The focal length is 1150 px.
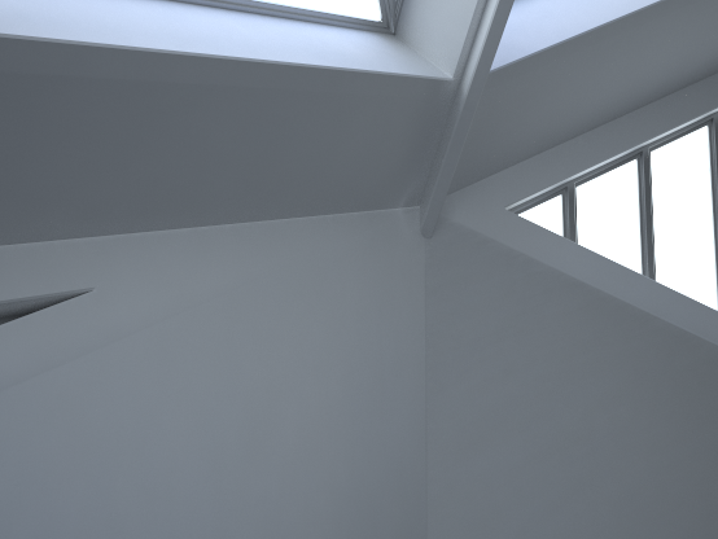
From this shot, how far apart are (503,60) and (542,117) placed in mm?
1514

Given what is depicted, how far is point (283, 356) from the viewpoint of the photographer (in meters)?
12.5

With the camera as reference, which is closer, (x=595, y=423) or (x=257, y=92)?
(x=257, y=92)

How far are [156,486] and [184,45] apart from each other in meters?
3.96

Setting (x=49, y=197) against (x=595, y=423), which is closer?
(x=49, y=197)

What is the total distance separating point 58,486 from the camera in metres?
9.60

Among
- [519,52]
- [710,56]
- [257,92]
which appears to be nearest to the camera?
[257,92]

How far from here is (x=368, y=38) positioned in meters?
13.6

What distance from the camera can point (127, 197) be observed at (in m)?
10.7

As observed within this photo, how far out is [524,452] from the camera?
15.3m

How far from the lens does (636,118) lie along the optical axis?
55.9 feet

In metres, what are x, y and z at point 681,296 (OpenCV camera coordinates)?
(4.68, 0.38, 16.53)

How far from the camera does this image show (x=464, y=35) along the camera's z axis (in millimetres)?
13634

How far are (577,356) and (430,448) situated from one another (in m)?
2.55

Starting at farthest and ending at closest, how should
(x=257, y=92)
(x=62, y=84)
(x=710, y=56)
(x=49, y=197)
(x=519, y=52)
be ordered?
1. (x=710, y=56)
2. (x=519, y=52)
3. (x=257, y=92)
4. (x=49, y=197)
5. (x=62, y=84)

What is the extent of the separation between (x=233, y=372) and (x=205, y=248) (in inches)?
51.3

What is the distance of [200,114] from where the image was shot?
10.7 m

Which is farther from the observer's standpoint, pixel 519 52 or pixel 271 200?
pixel 519 52

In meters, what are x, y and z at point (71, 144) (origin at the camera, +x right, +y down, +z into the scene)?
(-2.36, -1.02, 9.67)

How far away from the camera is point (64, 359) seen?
9.86 metres

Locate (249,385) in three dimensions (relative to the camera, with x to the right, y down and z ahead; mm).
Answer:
(-1135, 1208, 11956)

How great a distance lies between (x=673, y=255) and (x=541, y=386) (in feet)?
11.2

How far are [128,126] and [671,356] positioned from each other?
30.4 ft
